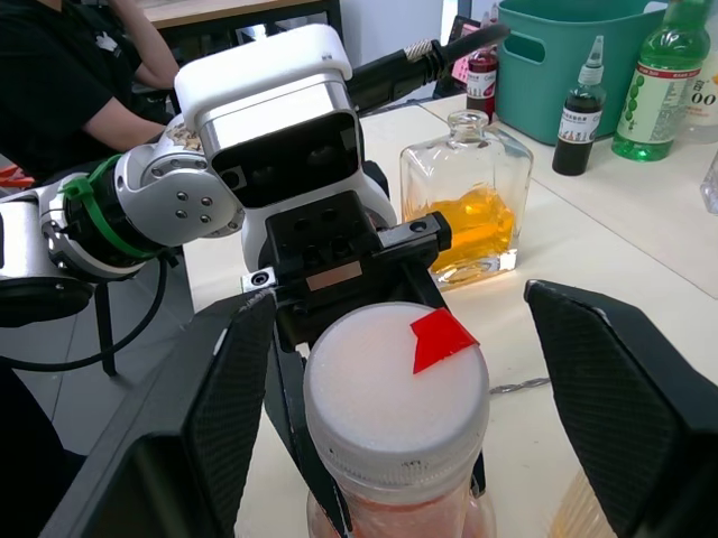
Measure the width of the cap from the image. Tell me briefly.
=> About 1.3 inches across.
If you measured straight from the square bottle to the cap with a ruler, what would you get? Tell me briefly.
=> About 11.1 inches.
